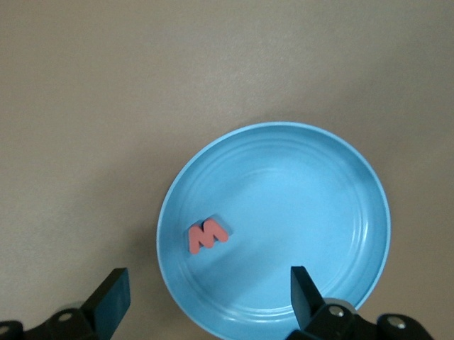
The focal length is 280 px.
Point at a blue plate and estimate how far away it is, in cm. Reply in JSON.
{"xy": [296, 198], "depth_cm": 24.6}
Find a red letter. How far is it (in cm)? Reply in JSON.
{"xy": [203, 236], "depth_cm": 23.9}
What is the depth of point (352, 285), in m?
0.248
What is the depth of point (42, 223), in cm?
23.8
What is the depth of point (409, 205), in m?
0.260
